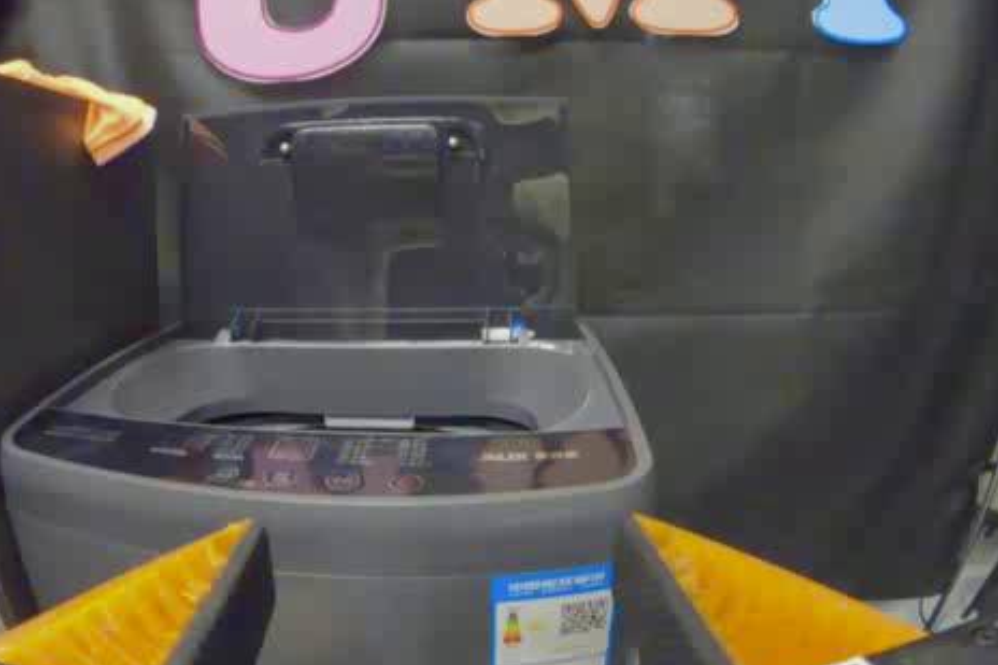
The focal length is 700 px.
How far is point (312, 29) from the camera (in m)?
0.76
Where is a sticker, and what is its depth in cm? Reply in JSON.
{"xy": [553, 607], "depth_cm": 29.6}
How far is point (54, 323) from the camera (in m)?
0.47
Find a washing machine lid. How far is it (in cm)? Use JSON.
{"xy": [373, 209], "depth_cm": 67.1}
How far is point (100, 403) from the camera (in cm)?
43.7
